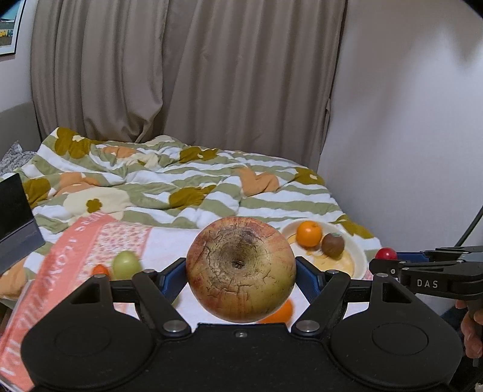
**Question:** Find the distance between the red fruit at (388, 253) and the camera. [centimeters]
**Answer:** 20.7 cm from the camera.

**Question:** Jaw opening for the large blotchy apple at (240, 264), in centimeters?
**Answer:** 6.5 cm, roughly.

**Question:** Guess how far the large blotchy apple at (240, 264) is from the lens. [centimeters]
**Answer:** It's roughly 12.2 cm from the lens.

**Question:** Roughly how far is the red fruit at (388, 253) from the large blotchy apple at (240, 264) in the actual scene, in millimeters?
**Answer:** Close to 183 mm.

